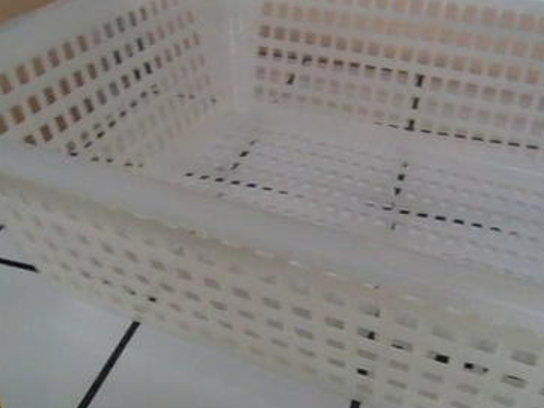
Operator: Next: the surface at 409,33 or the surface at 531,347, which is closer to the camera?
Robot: the surface at 531,347
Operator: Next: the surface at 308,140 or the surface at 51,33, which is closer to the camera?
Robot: the surface at 51,33
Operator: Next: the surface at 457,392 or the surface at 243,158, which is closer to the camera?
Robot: the surface at 457,392
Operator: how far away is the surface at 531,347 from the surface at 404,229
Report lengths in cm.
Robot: 16.1 centimeters
